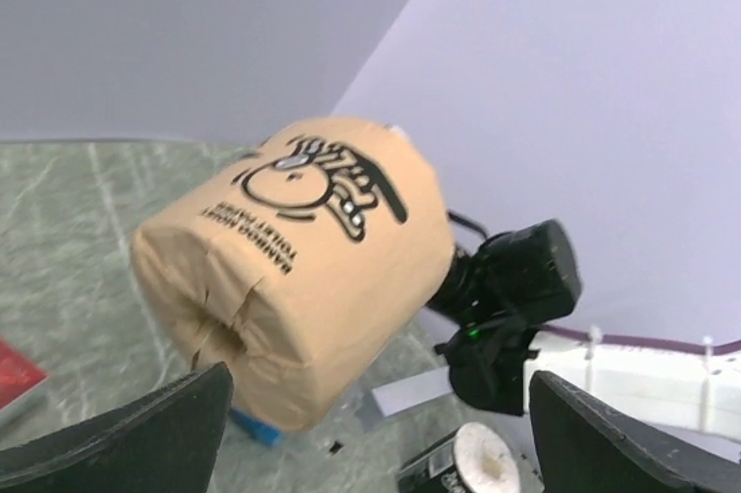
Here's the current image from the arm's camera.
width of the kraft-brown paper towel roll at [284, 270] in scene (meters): 0.133
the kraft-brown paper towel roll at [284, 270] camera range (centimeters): 17.8
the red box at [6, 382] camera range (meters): 0.393
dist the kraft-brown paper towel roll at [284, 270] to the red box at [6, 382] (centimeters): 34.2
